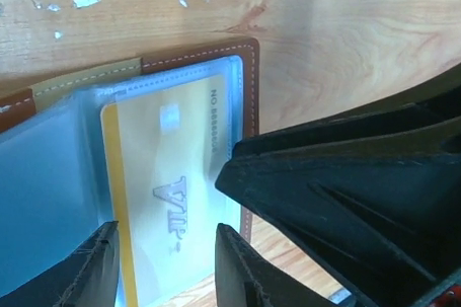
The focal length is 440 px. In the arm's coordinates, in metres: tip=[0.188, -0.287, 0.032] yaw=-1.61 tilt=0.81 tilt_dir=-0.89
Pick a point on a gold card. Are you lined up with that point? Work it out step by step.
Gold card: pixel (166, 128)
Where the gripper would land if lowered vertically: (140, 216)
Error right in the image ≈ 0.011 m
Error up in the image ≈ 0.031 m
Image right, in the arm's axes = (cos(yaw), sin(yaw)) = (cos(-1.61), sin(-1.61)) = (-0.039, -0.999)
Image up, in the arm's axes = (-sin(yaw), cos(yaw)) = (0.999, -0.039)
Move = error right * image right + error up * image up = 0.011 * (-0.039, -0.999) + 0.031 * (0.999, -0.039) = (0.031, -0.012) m
New position = tip + move = (0.188, -0.287) + (0.031, -0.012) = (0.219, -0.299) m
Distance to move = sqrt(0.031^2 + (-0.012)^2) = 0.033 m
Lined up (within 0.02 m)? 0.033 >= 0.02, so no
